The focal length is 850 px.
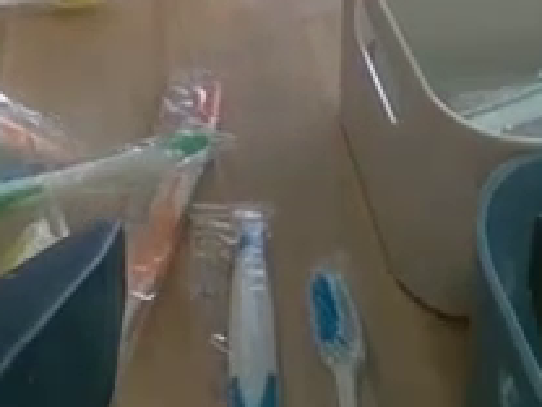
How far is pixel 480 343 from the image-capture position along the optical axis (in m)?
0.199

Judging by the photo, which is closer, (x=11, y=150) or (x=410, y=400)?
(x=410, y=400)

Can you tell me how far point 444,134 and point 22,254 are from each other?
13.4 cm

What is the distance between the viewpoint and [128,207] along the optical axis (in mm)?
285

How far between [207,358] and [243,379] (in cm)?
1.4

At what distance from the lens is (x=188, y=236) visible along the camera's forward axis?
0.283m

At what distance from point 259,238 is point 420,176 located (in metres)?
0.065

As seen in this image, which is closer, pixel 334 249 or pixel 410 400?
pixel 410 400

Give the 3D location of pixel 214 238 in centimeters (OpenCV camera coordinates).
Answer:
(-1.8, 1.1, 28.3)

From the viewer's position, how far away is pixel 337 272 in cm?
27.7

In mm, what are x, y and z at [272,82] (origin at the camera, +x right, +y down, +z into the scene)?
(1, -51, 350)

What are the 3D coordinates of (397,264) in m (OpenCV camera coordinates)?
(0.041, 0.019, 0.276)

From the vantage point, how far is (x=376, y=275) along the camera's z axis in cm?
28.1

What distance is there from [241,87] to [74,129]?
0.232 feet

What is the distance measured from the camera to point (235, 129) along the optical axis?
0.326 meters

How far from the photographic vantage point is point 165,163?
29.5 centimetres

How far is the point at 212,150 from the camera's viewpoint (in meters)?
0.306

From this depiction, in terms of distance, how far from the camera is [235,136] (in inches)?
12.73

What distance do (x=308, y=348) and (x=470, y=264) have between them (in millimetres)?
53

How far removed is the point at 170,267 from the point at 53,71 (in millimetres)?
115
